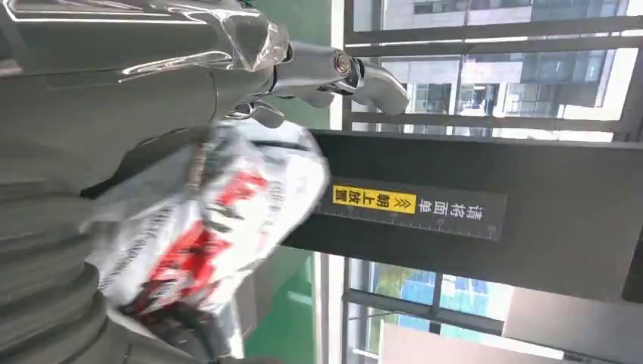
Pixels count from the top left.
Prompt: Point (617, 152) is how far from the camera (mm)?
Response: 249mm

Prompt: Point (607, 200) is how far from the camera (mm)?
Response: 257mm

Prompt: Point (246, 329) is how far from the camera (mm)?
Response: 426mm

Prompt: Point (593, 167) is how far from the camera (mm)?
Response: 256mm

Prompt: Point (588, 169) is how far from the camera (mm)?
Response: 258mm

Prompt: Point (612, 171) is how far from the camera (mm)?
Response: 253mm

